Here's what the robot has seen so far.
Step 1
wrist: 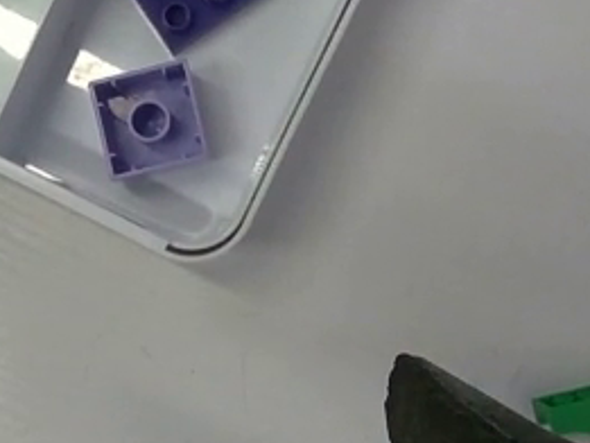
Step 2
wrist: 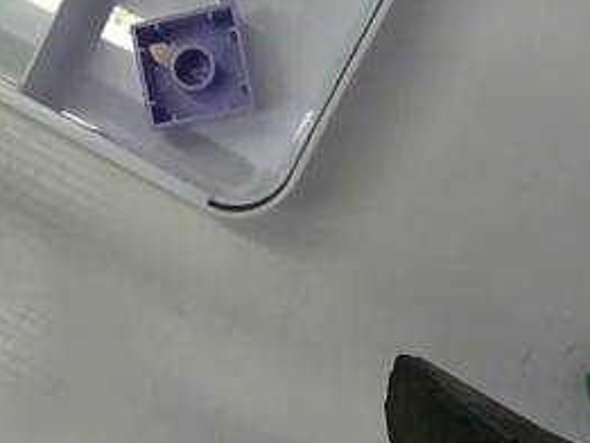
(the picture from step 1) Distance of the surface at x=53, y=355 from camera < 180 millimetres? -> No
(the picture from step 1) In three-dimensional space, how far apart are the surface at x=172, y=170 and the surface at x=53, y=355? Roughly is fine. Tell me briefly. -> Roughly 77 millimetres.
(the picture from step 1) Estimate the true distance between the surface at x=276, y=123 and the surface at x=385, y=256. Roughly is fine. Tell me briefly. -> ~58 millimetres
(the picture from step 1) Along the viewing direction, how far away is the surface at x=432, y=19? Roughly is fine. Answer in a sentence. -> It's 309 millimetres away.
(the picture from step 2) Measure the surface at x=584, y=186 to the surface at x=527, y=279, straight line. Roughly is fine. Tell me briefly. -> Roughly 34 millimetres in a straight line.
